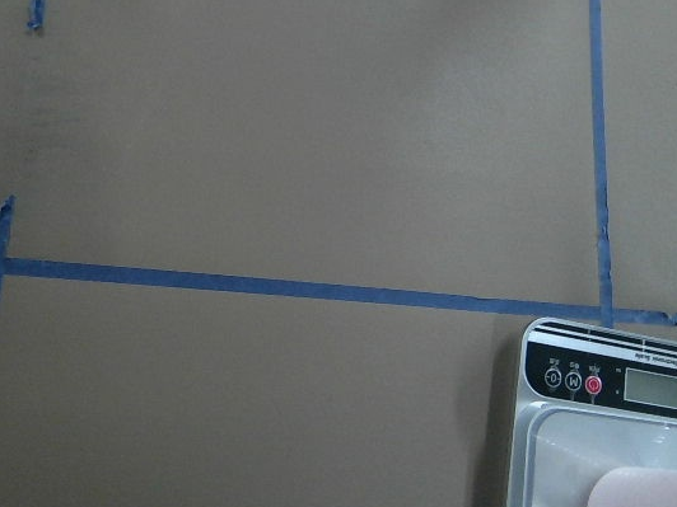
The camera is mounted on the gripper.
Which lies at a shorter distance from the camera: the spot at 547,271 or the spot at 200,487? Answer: the spot at 200,487
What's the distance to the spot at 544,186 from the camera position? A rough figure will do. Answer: roughly 431 millimeters
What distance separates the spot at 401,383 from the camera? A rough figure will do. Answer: roughly 386 millimeters
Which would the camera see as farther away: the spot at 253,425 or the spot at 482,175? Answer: the spot at 482,175
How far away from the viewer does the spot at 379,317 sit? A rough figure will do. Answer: roughly 389 millimeters
